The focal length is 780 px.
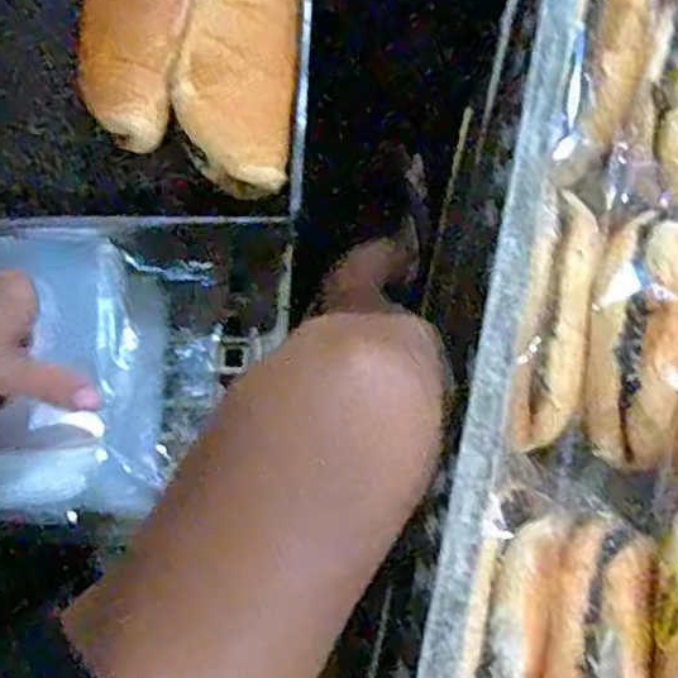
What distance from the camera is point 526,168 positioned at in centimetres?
36.3

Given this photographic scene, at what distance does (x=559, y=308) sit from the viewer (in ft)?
1.364

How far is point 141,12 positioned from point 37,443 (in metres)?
0.258

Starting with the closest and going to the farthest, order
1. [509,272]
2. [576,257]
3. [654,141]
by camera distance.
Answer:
[509,272]
[576,257]
[654,141]

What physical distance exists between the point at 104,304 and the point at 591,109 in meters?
0.307

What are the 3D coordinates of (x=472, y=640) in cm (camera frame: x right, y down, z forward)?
(6.2, 14.0, 36.7)

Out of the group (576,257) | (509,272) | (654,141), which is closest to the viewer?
(509,272)

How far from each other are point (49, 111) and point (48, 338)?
143 mm

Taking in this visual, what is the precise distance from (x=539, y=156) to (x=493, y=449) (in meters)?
0.138

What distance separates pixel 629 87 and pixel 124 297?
324mm

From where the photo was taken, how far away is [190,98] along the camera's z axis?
46.9cm

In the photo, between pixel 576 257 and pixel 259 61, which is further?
pixel 259 61

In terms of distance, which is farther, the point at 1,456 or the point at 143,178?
the point at 143,178

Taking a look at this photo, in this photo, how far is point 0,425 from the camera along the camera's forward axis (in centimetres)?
43.3

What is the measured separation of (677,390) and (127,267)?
0.321m

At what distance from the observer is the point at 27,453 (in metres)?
0.440

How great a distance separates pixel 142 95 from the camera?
1.441 ft

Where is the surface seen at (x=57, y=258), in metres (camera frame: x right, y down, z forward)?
(-0.170, -0.049, 0.461)

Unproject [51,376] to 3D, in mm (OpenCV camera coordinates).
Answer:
(-155, 20, 410)

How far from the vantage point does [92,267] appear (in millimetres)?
470

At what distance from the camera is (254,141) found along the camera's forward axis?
18.91 inches

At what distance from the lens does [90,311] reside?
0.472m
